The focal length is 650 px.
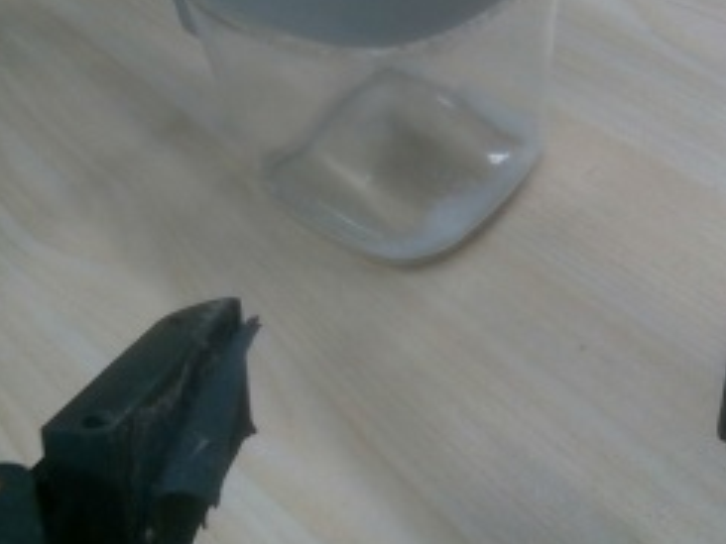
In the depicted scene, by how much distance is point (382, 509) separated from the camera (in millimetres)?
137

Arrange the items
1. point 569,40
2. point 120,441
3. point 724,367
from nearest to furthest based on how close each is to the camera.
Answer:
point 120,441
point 724,367
point 569,40

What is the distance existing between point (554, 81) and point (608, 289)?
0.274 ft

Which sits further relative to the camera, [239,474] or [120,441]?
[239,474]

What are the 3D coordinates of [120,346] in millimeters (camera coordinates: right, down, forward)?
(-62, 19, 172)

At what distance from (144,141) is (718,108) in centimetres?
18.5

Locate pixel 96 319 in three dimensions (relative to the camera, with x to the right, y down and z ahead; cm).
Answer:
(-7.0, 1.3, 17.9)

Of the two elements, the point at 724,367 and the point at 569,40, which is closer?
the point at 724,367

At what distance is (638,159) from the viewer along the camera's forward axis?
0.19 m

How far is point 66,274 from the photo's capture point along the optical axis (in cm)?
19.0

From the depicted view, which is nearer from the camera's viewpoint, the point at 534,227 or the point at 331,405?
the point at 331,405

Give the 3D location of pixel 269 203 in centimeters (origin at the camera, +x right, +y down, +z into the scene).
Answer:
(-2.7, -2.0, 19.6)

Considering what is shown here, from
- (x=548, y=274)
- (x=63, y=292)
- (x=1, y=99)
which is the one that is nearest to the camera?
(x=548, y=274)

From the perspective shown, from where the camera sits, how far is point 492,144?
19.7 cm

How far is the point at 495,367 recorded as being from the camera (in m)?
0.15

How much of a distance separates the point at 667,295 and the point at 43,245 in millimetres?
176

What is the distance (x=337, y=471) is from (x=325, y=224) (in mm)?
73

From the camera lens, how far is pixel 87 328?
0.584 feet

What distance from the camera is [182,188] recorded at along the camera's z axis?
205mm

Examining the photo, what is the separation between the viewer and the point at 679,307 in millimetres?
154

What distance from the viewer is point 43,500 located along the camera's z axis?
6.6cm

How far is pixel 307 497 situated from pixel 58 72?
7.60 inches

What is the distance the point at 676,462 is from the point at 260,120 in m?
0.16
